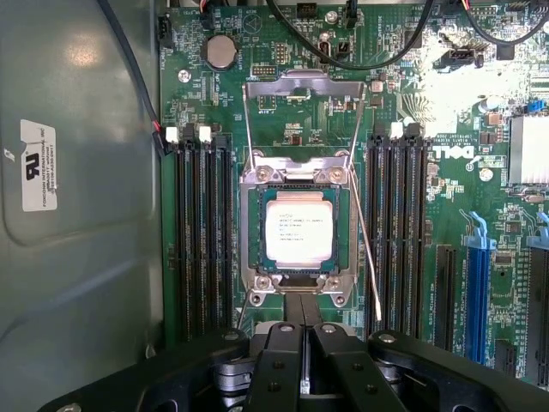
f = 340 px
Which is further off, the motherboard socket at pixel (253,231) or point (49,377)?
The motherboard socket at pixel (253,231) sits farther back.

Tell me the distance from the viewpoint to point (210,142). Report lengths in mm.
The camera is 207 millimetres from point (210,142).

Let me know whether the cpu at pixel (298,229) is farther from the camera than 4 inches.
Yep

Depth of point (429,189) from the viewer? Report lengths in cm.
Depth: 21.9 centimetres.

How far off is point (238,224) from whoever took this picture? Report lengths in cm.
Looks like 22.3 centimetres.

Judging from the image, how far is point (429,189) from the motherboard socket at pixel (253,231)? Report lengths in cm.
Roughly 11.8 centimetres.

